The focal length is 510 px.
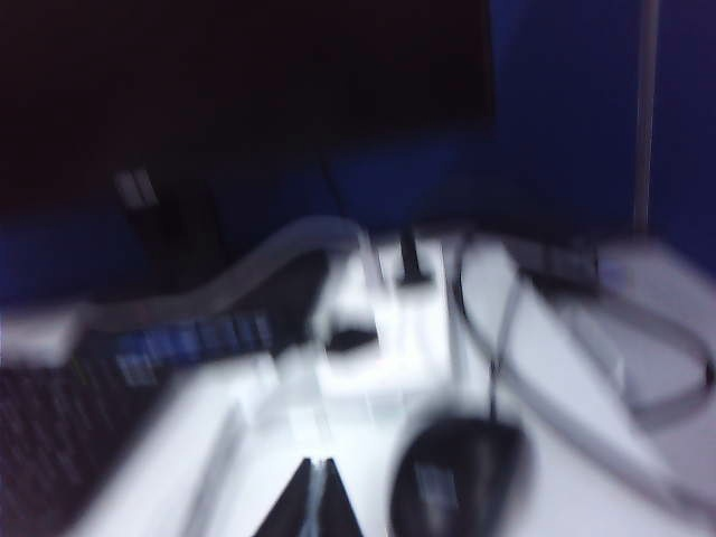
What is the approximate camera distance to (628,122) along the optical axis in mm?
561

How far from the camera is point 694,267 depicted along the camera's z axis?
1.704 ft

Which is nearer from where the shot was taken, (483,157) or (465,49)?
(465,49)

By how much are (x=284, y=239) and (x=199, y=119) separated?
0.218m

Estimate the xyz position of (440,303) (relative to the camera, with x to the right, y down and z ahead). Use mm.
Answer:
(59, 29, 396)

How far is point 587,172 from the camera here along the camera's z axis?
588 millimetres

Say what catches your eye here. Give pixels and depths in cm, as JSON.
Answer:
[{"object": "dark mouse", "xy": [459, 481], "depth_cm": 24.5}]

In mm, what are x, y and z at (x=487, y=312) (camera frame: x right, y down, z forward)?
(102, 38, 424)

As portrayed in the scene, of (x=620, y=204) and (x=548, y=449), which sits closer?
(x=548, y=449)

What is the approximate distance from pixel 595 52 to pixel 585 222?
190 mm

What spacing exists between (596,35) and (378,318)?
0.377 meters

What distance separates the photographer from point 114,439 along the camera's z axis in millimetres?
345

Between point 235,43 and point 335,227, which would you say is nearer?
point 235,43

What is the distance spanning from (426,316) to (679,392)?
0.197m

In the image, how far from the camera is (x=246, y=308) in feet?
1.599

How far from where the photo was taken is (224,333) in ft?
1.486

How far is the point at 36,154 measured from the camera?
1.356 feet

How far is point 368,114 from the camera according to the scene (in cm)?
40.9
